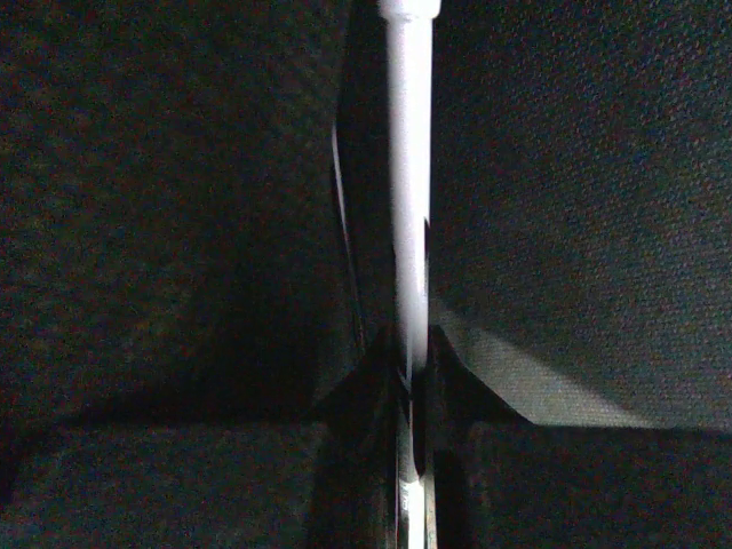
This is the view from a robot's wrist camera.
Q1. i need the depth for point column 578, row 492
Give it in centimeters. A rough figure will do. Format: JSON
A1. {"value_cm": 3}

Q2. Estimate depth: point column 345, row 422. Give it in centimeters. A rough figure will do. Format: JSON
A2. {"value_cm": 8}

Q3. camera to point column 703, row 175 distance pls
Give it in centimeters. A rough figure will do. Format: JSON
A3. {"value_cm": 13}

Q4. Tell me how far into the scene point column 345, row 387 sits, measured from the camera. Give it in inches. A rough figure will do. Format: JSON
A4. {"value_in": 4}

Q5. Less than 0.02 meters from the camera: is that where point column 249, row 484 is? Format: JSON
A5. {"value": false}

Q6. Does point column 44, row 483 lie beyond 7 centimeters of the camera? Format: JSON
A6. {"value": false}

